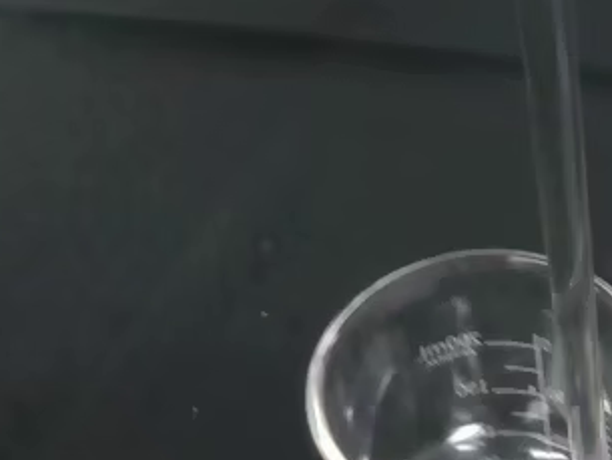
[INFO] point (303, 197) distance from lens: 428mm.
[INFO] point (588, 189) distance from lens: 403mm.
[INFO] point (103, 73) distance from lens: 508mm.
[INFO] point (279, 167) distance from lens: 442mm.
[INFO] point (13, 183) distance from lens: 466mm.
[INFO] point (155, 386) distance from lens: 379mm.
